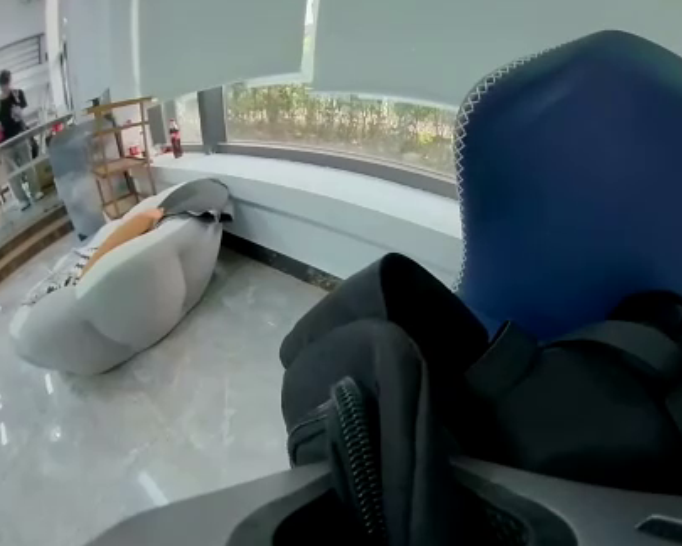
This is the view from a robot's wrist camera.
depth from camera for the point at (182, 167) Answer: 1239 millimetres
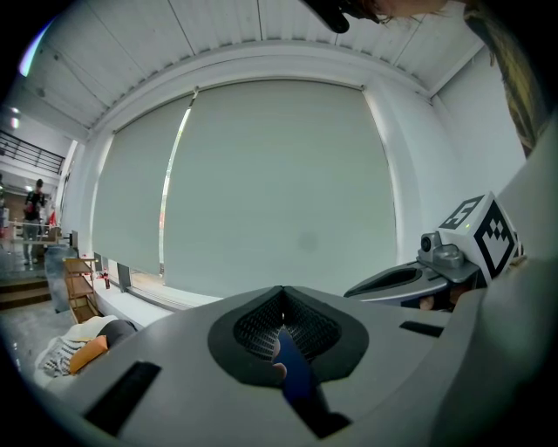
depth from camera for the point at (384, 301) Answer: 92 millimetres
